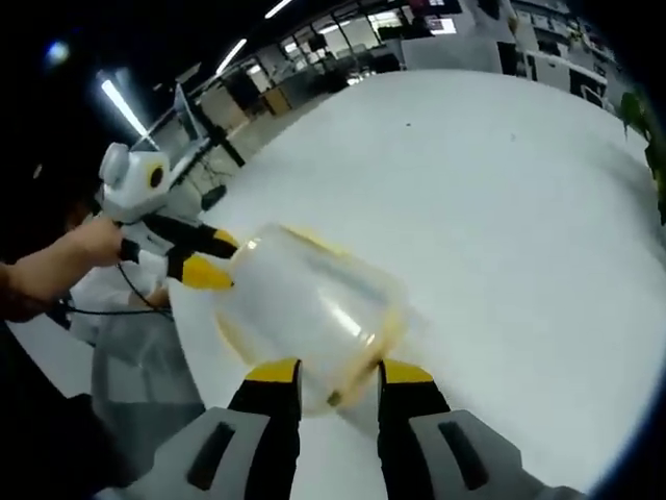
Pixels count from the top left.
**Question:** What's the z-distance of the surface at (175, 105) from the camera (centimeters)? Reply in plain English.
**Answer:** The surface at (175, 105) has a depth from the camera of 55.7cm.

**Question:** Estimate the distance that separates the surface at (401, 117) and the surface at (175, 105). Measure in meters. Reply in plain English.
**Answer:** Going straight from the surface at (401, 117) to the surface at (175, 105) covers 0.867m.

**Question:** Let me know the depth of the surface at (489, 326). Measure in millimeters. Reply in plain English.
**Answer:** Measured from the camera, the surface at (489, 326) is 151mm away.

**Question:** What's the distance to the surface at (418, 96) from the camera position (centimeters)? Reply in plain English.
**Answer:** The z-distance from the camera to the surface at (418, 96) is 45.3cm.

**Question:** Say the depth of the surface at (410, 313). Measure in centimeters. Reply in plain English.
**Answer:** Looking through the camera, the surface at (410, 313) is about 19.1cm away.

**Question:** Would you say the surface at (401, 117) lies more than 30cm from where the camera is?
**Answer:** Yes.

